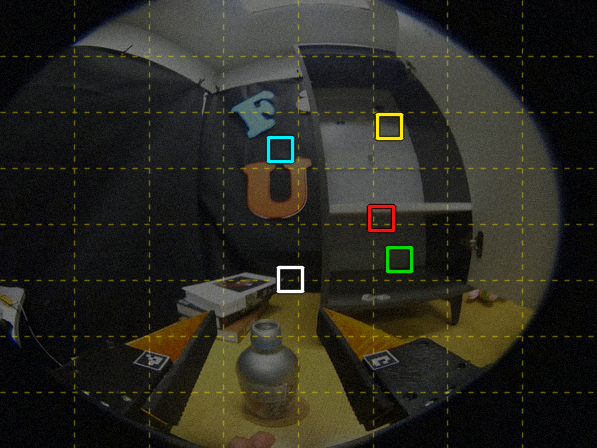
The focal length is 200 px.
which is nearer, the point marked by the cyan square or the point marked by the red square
the point marked by the red square
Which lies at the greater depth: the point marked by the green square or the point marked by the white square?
the point marked by the white square
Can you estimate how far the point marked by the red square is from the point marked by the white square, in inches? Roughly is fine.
18 inches
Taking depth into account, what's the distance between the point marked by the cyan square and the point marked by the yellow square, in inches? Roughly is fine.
20 inches
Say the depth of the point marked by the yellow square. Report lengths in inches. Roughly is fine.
24 inches
